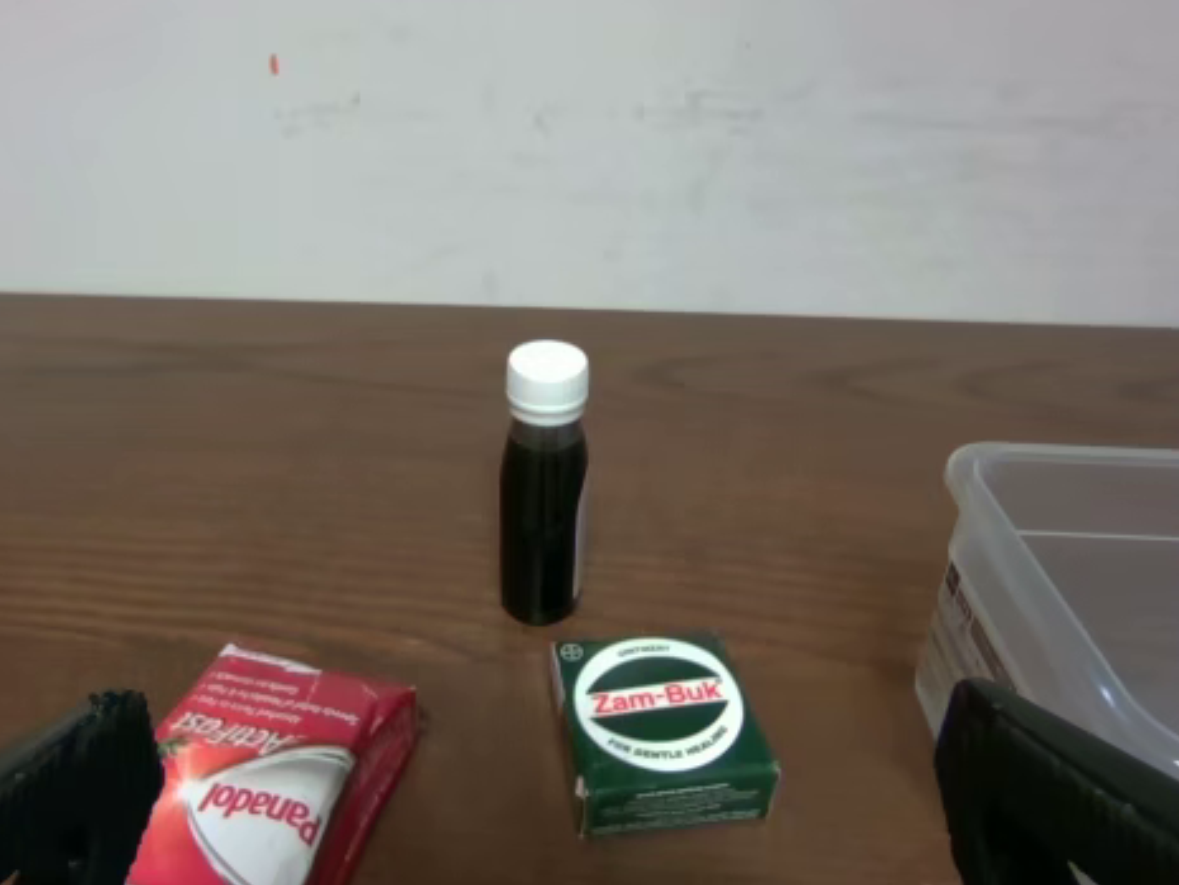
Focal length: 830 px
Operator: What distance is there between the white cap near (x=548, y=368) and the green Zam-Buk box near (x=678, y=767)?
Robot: ~13.7 cm
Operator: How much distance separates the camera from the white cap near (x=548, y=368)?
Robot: The white cap near (x=548, y=368) sits about 29.0 cm away.
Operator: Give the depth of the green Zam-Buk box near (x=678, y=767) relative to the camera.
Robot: Maybe 25.7 cm.
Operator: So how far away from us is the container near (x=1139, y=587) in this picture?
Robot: Estimated at 29.8 cm.
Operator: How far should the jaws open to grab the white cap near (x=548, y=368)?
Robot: I'd estimate 2.8 cm.
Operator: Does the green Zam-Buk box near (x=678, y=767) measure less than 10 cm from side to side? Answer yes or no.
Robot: yes
